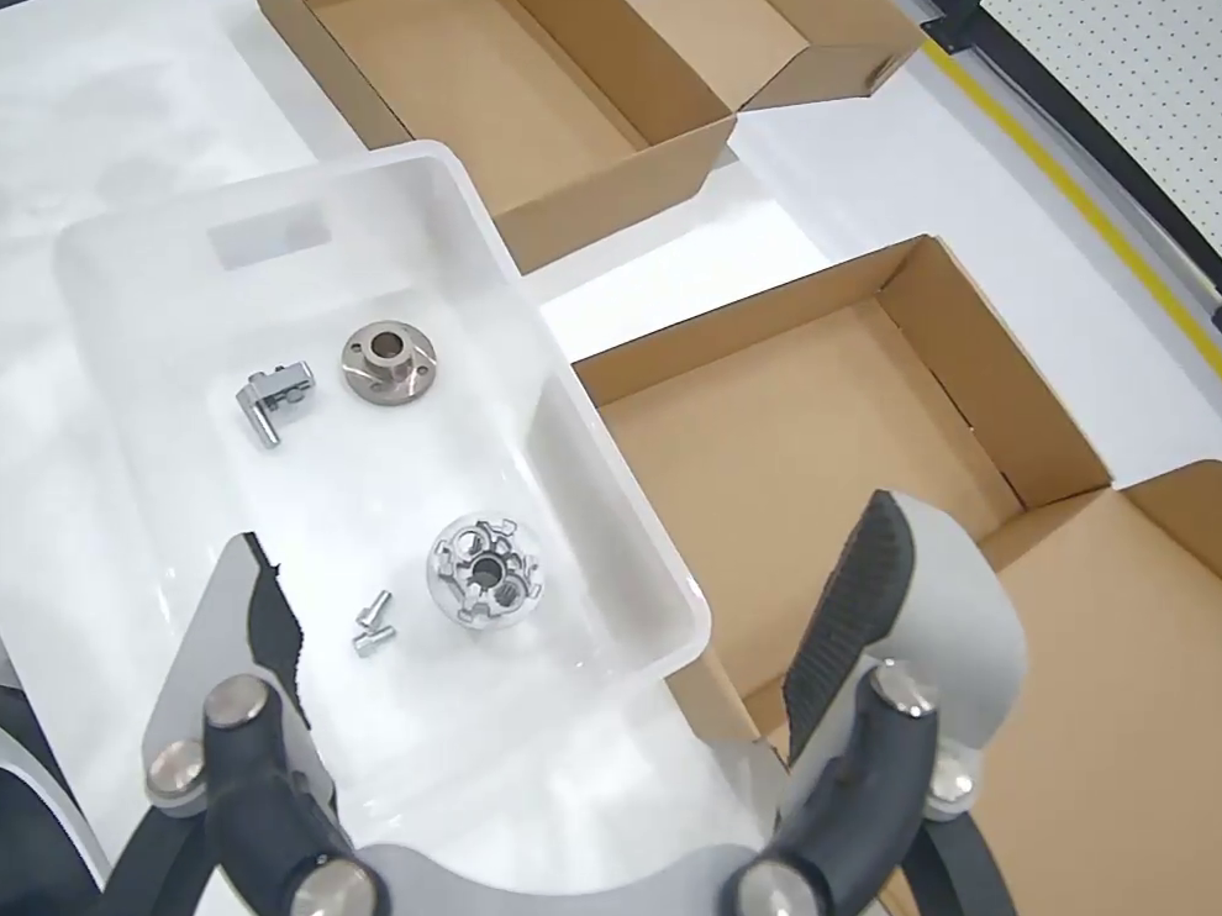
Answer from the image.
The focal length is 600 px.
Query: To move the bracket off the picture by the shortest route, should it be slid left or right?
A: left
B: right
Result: A
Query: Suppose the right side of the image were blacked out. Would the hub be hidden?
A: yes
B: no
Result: B
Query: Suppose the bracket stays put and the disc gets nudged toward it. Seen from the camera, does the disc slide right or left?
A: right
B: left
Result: B
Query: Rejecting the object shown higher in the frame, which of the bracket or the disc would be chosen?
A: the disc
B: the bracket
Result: A
